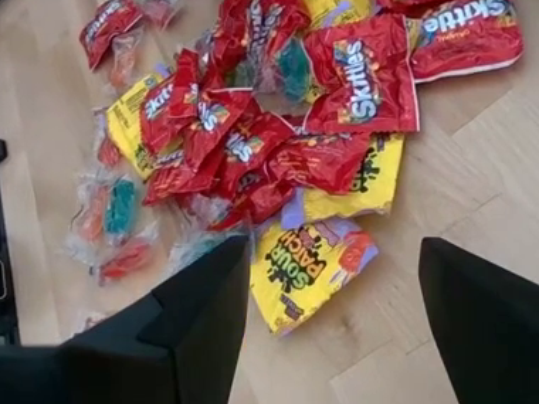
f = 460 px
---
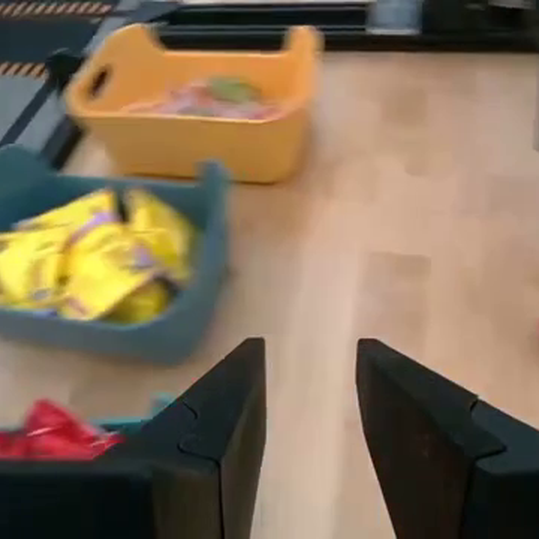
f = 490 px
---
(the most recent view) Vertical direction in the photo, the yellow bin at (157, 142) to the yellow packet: down.
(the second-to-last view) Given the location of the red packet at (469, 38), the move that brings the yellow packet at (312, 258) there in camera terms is 9.8cm to the right, 13.4cm up and 0.7cm forward.
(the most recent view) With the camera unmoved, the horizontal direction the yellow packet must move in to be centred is right.
